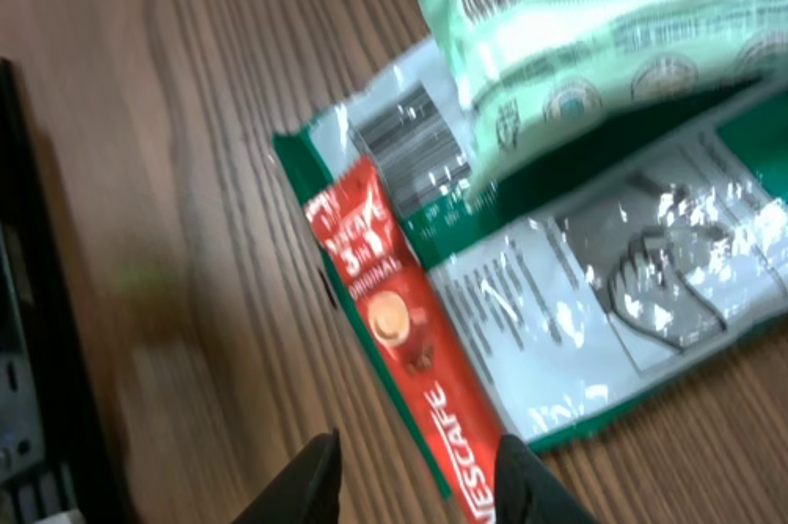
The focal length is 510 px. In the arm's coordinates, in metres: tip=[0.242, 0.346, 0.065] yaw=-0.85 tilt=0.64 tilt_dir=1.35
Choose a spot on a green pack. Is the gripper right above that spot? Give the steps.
Green pack: at (634, 297)
Going straight down, the gripper lands at: (502, 403)
Error right in the image ≈ 0.037 m
Error up in the image ≈ 0.031 m
Image right, in the arm's axes = (cos(yaw), sin(yaw)) = (cos(-0.85), sin(-0.85)) = (0.660, -0.751)
Image up, in the arm's axes = (-sin(yaw), cos(yaw)) = (0.751, 0.660)
Move = error right × image right + error up × image up = 0.037 × (0.660, -0.751) + 0.031 × (0.751, 0.660) = (0.048, -0.007) m
Goal = tip + move = (0.242, 0.346) + (0.048, -0.007) = (0.290, 0.339) m
Length of the move = √(0.048² + (-0.007)²) = 0.049 m
Lined up (within 0.02 m)? 0.049 ≥ 0.02, so no
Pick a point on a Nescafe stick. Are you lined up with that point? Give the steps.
Nescafe stick: at (402, 331)
Going straight down, the gripper lands at: (502, 403)
Error right in the image ≈ -0.028 m
Error up in the image ≈ 0.021 m
Image right, in the arm's axes = (cos(yaw), sin(yaw)) = (cos(-0.85), sin(-0.85)) = (0.660, -0.751)
Image up, in the arm's axes = (-sin(yaw), cos(yaw)) = (0.751, 0.660)
Move = error right × image right + error up × image up = -0.028 × (0.660, -0.751) + 0.021 × (0.751, 0.660) = (-0.003, 0.035) m
Goal = tip + move = (0.242, 0.346) + (-0.003, 0.035) = (0.239, 0.381) m
Length of the move = √((-0.003)² + 0.035²) = 0.035 m
Lined up (within 0.02 m)? 0.035 ≥ 0.02, so no
